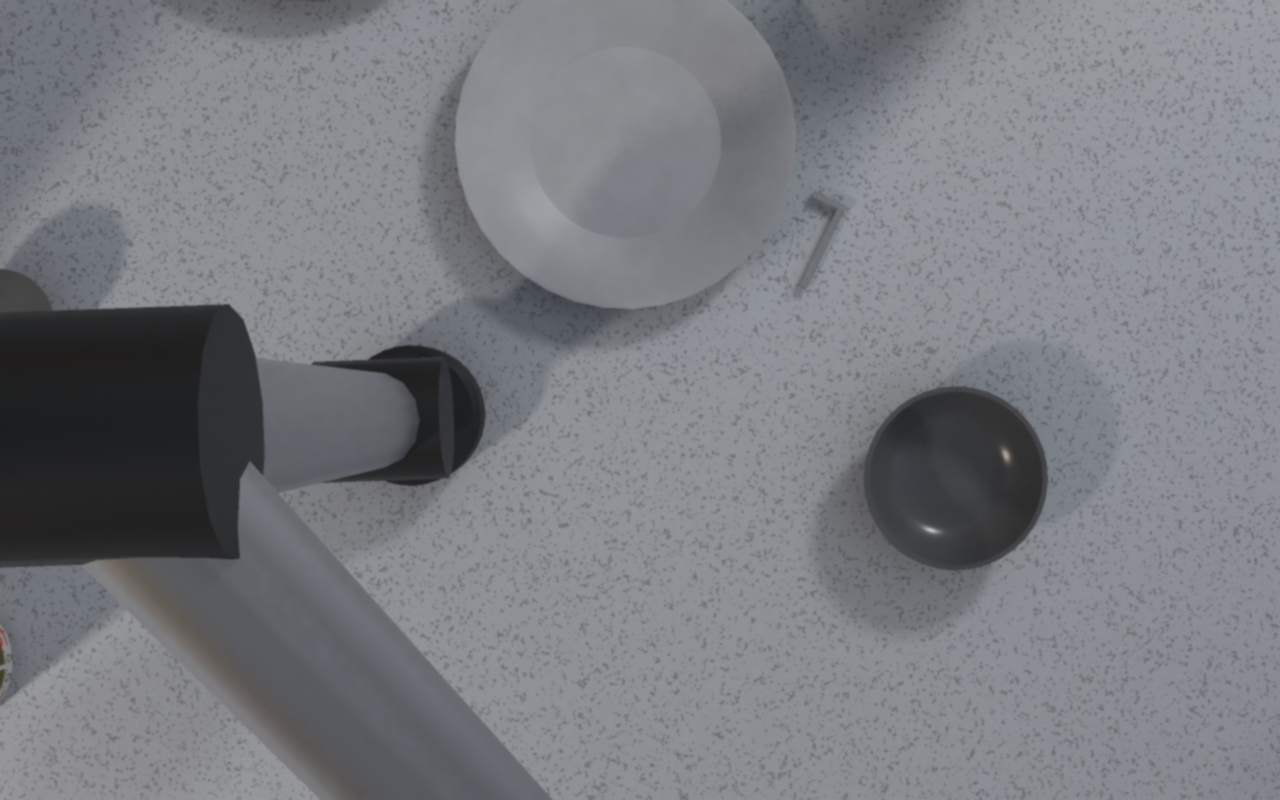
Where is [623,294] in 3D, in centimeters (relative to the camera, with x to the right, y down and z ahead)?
(-1.0, -6.1, 90.5)

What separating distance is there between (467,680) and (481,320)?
213 mm

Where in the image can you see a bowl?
(955, 478)

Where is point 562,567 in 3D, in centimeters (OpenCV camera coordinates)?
(-4.6, 9.9, 92.5)

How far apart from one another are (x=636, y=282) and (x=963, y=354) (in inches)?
7.79

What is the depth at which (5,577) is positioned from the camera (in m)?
0.925

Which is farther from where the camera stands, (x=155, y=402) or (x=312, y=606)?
(x=312, y=606)

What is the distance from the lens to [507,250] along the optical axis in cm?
90.3

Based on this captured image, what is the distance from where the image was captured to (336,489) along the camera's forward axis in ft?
3.032

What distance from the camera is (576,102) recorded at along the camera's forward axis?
0.917m

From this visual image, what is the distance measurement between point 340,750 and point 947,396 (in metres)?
0.565

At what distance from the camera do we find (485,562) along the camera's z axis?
0.925m

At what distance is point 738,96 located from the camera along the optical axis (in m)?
0.911

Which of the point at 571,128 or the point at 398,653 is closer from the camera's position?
the point at 398,653

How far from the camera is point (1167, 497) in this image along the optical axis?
3.033 feet

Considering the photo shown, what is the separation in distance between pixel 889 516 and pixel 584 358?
20.1 cm

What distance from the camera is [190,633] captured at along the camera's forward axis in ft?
1.256

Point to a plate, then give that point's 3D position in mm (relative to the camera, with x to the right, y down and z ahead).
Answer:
[625, 145], at (-9, -149, 918)

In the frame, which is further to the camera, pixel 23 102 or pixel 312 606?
pixel 23 102
